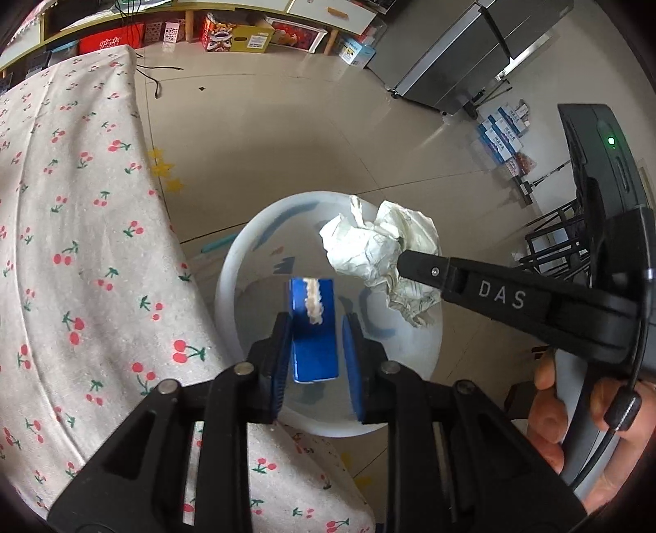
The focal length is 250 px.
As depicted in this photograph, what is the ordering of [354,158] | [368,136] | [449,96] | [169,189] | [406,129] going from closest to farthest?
[169,189] < [354,158] < [368,136] < [406,129] < [449,96]

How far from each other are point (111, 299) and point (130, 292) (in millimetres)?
13

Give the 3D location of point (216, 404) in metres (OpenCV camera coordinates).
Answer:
(-0.028, 0.040, 0.057)

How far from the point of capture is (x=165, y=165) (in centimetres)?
45.7

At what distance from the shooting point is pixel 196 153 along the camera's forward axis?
19.76 inches

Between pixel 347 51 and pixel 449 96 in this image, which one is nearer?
pixel 347 51

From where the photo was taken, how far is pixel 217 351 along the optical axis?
0.116 m

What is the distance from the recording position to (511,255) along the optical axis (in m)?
1.149

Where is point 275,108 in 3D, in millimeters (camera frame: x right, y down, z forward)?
(-131, -465, 681)

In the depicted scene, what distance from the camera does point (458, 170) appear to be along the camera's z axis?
1177 mm

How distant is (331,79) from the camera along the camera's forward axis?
94.0 centimetres

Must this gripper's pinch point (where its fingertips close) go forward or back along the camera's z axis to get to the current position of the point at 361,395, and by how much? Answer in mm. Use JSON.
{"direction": "back", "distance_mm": 63}

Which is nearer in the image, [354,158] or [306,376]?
[306,376]

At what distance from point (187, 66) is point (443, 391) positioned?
3.332 ft

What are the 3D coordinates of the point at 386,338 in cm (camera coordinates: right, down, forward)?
(7.3, 8.5, 24.8)

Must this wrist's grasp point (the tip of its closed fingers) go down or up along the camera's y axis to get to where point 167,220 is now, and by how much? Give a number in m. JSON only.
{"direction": "up", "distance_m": 0.058}

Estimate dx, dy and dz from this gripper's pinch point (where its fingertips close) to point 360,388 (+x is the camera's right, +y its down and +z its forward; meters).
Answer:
(0.013, 0.005, -0.061)

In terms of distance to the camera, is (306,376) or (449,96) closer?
(306,376)

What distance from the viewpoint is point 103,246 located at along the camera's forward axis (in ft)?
0.342

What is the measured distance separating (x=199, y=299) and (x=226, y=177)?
46.3cm

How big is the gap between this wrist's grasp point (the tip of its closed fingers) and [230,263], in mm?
64

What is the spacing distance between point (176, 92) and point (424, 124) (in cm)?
129.4

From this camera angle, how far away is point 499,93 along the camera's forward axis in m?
1.968

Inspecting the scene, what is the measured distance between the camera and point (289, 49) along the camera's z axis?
93.2 cm

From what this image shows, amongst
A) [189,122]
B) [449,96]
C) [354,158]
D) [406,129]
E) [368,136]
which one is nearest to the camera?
[189,122]

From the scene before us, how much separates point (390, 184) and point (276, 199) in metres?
0.419

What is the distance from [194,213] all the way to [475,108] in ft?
11.094
